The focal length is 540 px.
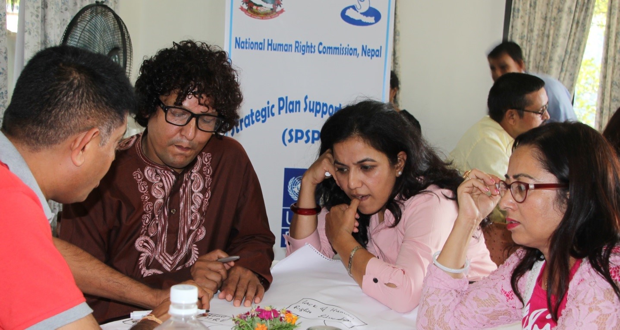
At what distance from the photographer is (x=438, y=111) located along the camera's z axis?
5680mm

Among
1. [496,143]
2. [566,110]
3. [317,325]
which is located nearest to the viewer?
[317,325]

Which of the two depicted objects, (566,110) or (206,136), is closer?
(206,136)

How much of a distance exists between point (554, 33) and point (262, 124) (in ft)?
11.8

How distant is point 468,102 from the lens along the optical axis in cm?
572

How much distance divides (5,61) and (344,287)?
2.57 meters

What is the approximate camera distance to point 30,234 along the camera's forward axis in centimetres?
93

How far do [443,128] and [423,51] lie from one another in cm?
84

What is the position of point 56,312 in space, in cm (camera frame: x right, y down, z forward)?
(-44, 26, 93)

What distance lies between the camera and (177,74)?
7.18 ft

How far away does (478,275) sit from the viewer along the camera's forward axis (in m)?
2.14

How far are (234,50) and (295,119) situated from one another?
2.16ft

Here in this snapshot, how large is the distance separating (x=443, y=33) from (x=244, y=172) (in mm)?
3869

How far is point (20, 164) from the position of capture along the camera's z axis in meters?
1.11

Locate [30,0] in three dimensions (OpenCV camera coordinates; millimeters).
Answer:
(-1767, -1044, 3396)

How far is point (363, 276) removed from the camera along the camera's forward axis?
1.84m

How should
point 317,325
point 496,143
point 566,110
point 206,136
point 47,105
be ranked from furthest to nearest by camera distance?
point 566,110 > point 496,143 > point 206,136 > point 317,325 > point 47,105

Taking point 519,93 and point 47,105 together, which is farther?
point 519,93

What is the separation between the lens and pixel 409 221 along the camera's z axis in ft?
6.82

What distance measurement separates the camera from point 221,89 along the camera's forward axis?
2.23 meters

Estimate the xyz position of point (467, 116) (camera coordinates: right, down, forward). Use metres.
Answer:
(1.69, -0.52, 5.74)

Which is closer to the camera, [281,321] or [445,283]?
[281,321]

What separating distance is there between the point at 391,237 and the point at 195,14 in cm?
350
